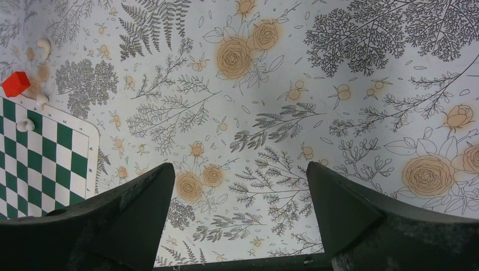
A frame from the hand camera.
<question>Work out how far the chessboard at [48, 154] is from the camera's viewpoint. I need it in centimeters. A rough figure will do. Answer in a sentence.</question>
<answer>The chessboard is at a depth of 42 centimetres.</answer>
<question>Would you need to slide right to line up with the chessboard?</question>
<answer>No</answer>
